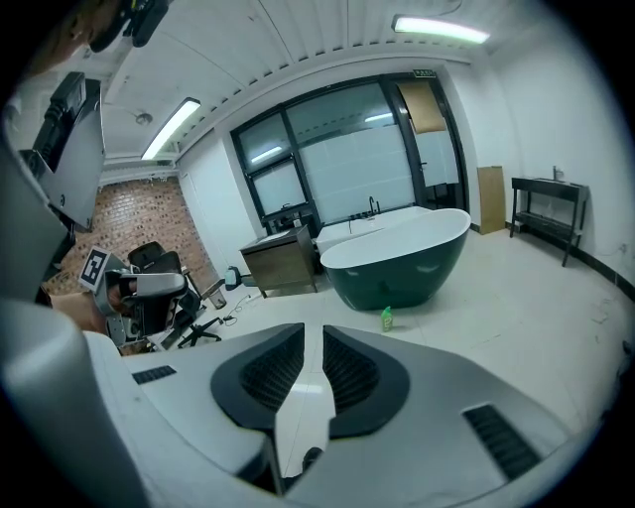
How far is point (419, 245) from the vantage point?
129.8 centimetres

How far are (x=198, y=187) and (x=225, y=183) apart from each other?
65.4cm

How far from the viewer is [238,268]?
259.3 cm

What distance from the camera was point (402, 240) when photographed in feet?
4.428

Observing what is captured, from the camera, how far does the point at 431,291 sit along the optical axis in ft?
3.071

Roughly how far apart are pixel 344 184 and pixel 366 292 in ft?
5.286

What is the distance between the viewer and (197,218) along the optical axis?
2362mm

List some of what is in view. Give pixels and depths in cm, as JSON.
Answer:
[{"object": "bottle", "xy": [387, 319], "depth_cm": 92.0}]

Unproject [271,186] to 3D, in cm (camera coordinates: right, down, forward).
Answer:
(-69.6, -105.8, 221.0)

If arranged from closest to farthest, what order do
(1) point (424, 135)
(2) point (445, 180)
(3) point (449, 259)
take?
(3) point (449, 259)
(1) point (424, 135)
(2) point (445, 180)

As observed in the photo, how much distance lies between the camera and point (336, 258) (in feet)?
4.661

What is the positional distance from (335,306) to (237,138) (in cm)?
288.7

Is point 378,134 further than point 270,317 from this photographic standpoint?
Yes

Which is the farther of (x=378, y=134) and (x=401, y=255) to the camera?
(x=378, y=134)

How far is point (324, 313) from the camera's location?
53.41 inches

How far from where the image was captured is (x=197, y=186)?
82.09 inches

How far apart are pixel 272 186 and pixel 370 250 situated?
5.845 feet

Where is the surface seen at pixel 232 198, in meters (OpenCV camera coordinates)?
(-1.271, -0.828, 2.063)
